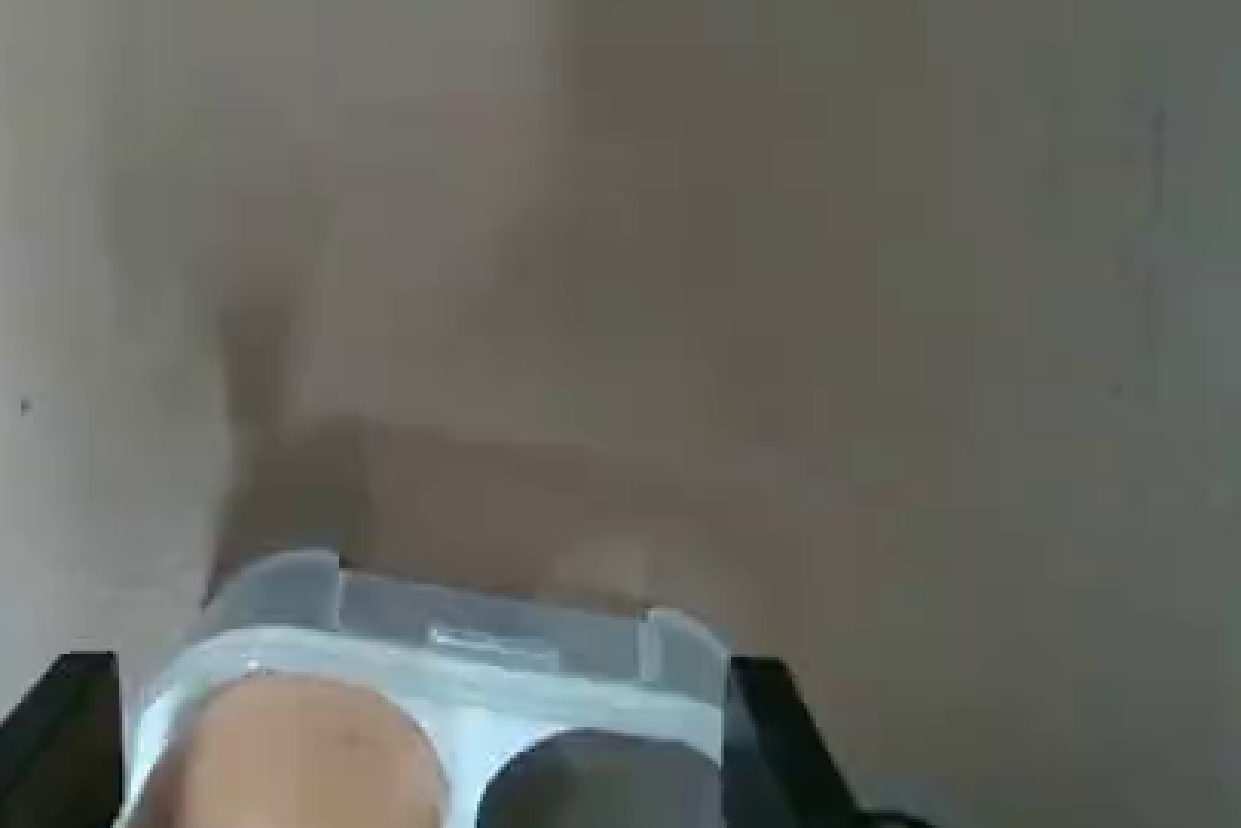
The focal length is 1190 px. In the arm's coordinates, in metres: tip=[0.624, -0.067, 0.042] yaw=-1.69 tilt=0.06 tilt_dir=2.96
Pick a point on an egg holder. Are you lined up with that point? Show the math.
Egg holder: pixel (453, 621)
Spot straight below the gripper: (437, 629)
Offset right in the picture: about 0.002 m
Offset up in the picture: about -0.005 m
Picture right, in the arm's axes = (cos(yaw), sin(yaw)) = (cos(-1.69), sin(-1.69)) = (-0.119, -0.993)
Picture up, in the arm's axes = (-sin(yaw), cos(yaw)) = (0.993, -0.119)
Move = offset right * picture right + offset up * picture up = 0.002 * (-0.119, -0.993) + (-0.005) * (0.993, -0.119) = (-0.005, -0.001) m
Goal = tip + move = (0.624, -0.067) + (-0.005, -0.001) = (0.619, -0.068) m
Length of the move = sqrt((-0.005)^2 + (-0.001)^2) = 0.005 m
Lined up (within 0.02 m)? 0.005 < 0.02, so yes
